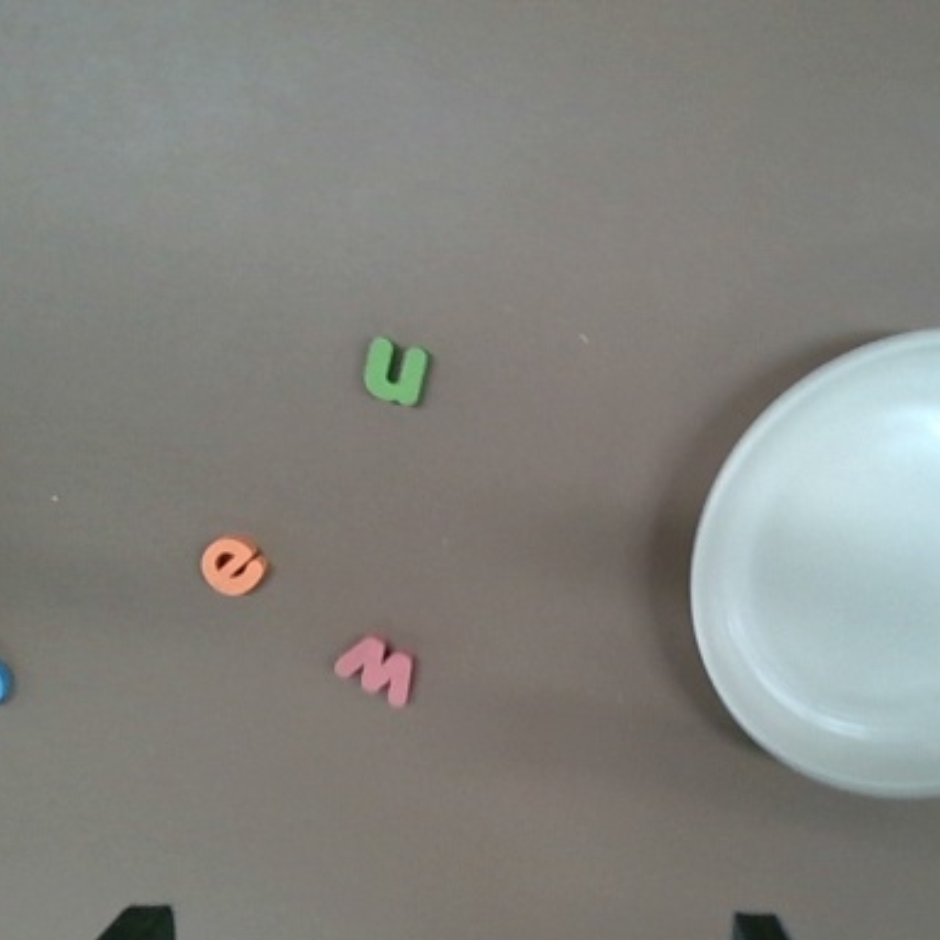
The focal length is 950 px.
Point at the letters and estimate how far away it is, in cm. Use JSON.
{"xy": [372, 665], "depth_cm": 42.7}
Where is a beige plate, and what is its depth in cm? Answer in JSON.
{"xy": [933, 562], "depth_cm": 40.8}
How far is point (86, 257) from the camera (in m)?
0.385
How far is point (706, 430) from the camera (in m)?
0.399
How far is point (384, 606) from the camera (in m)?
0.425
